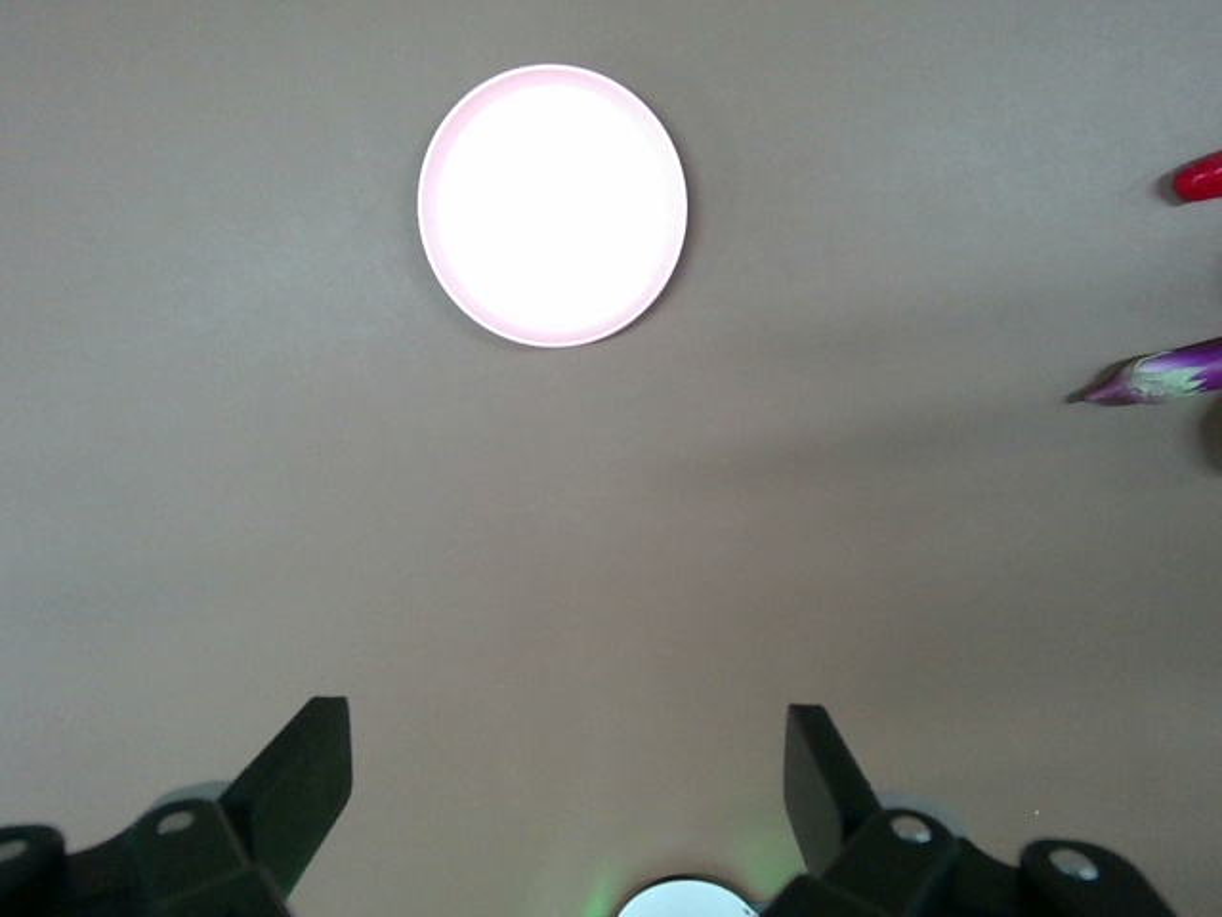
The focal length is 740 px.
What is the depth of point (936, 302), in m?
0.578
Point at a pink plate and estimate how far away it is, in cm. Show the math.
Position in the image: (554, 191)
Edge pixels: (552, 65), (552, 346)
Size in the image = 346 - 65 = 281 px
Real size ≈ 19.8 cm
Depth = focal length · real size / size in the image = 740 · 19.8 / 281 = 52.1 cm
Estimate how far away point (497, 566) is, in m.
0.634
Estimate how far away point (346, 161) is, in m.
0.559
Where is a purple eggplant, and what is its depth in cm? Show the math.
Position in the image: (1186, 371)
Edge pixels: (1145, 355), (1156, 401)
Size in the image = √((1156 - 1145)² + (401 - 355)²) = 47 px
Real size ≈ 3.7 cm
Depth = focal length · real size / size in the image = 740 · 3.7 / 47 = 58.3 cm
